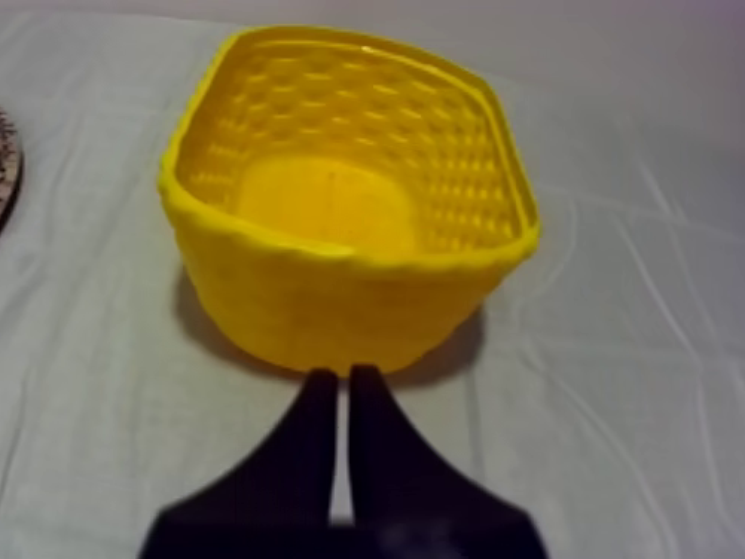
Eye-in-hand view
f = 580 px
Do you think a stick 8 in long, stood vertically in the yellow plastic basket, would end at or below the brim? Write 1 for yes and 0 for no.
0
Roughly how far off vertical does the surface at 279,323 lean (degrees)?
approximately 8 deg
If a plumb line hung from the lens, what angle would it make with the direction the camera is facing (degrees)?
approximately 44 deg
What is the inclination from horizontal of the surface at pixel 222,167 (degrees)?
approximately 77 deg
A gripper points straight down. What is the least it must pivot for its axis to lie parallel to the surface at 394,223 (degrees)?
approximately 89 deg
